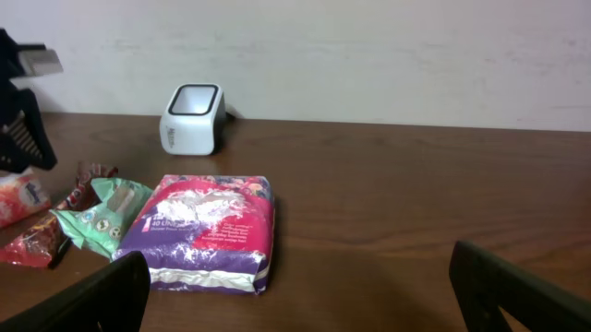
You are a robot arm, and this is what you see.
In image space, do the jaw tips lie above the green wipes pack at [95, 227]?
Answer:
no
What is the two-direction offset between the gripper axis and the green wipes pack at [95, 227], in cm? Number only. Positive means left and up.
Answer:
[+19.4, -10.5]
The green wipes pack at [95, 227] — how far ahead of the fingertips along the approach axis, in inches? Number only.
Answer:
6.5
